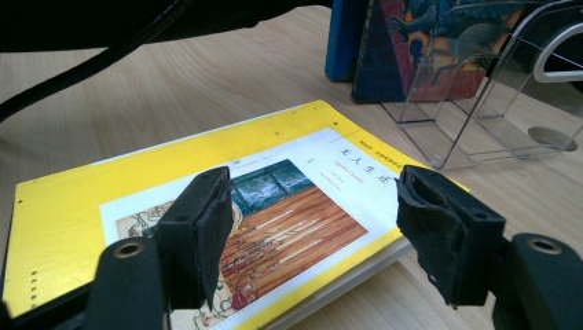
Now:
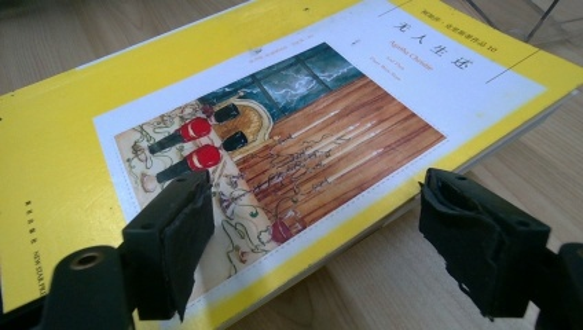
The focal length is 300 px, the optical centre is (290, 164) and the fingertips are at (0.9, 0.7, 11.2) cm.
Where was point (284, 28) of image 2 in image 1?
[259, 146]
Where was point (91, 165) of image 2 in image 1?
[92, 244]
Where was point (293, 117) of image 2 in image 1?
[258, 214]
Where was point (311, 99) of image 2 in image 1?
[273, 201]
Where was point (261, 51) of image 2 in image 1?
[240, 162]
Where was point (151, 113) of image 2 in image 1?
[148, 204]
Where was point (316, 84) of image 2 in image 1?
[278, 190]
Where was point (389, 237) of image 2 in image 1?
[333, 318]
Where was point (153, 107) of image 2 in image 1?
[149, 200]
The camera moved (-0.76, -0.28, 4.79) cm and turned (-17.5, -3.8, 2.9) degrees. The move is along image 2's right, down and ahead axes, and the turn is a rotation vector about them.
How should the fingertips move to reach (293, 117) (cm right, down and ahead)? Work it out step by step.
Same point in image 1: (258, 214)
Lens distortion: small, but the point shifts too little to triangulate reliably
Estimated depth ~ 12.7 cm
Right of the camera = (x - centre x) * depth / focal length = (293 - 290) * 12.7 / 300 = 0.1 cm
Down from the camera = (y - centre y) * depth / focal length = (117 - 164) * 12.7 / 300 = -2.0 cm
Offset = (right, down, depth) - fingertips = (0.1, -2.0, 12.7) - (0.9, 0.7, 11.2) = (-0.8, -2.7, 1.5) cm
Between the fingers? no
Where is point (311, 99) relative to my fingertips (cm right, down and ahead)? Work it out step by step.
Same point in image 1: (273, 201)
Lens distortion: small
With the camera's turn undone = (273, 201) rotated by (17.5, 3.8, -2.9) degrees = (293, 109)
Shift in x = 293 - 311 = -18 px
Pixels from centre = 293 - 290 = 3 px
Depth = (focal length * move right - pixels from centre * move ahead) / shift = (300 * (-0.76) - 3 * 4.79) / (-18) = (-228 - 14.37) / (-18) = -242.37 / (-18) = 13.5 cm
Right of the camera = (x - centre x) * depth / focal length = (311 - 290) * 13.5 / 300 = 0.9 cm
Down from the camera = (y - centre y) * depth / focal length = (99 - 164) * 13.5 / 300 = -2.9 cm
Offset = (right, down, depth) - fingertips = (0.9, -2.9, 13.5) - (0.9, 0.7, 11.2) = (0.0, -3.6, 2.3) cm
Between the fingers? no
